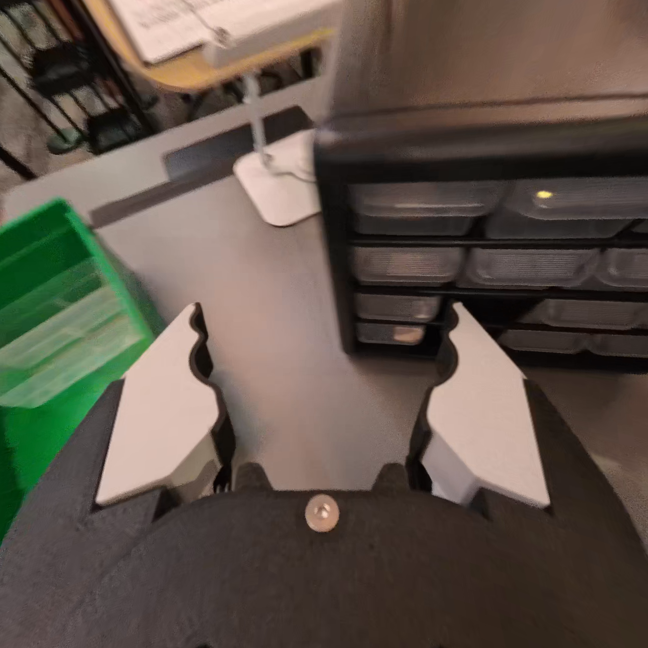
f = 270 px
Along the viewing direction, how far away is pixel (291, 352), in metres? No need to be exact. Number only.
0.29
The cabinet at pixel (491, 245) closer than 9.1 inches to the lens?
Yes.
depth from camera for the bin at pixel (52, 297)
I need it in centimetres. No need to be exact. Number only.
32
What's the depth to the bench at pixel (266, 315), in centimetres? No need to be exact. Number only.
31
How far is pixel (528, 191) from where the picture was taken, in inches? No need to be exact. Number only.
4
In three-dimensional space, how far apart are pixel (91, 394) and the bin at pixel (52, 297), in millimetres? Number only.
129
